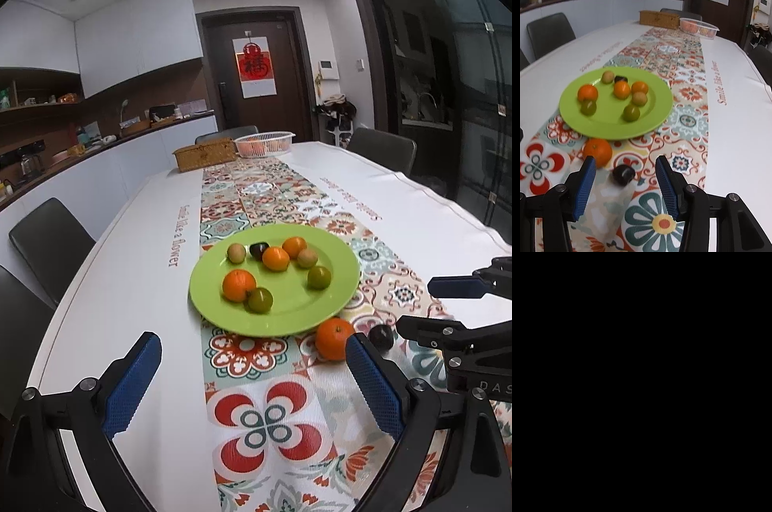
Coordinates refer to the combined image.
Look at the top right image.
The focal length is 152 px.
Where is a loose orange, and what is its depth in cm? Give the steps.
Pixel: (597, 152)
Endpoints: (585, 144), (611, 158)
Apparent span = sqrt((611 - 585)**2 + (158 - 144)**2) = 30 px
Actual span ~ 3.9 cm
Depth = focal length * actual span / apparent span = 152 * 3.9 / 30 = 19.8 cm
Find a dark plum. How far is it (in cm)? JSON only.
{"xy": [623, 174], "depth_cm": 17.5}
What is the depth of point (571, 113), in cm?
25.5
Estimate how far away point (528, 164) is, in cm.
19.9
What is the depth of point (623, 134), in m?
0.22
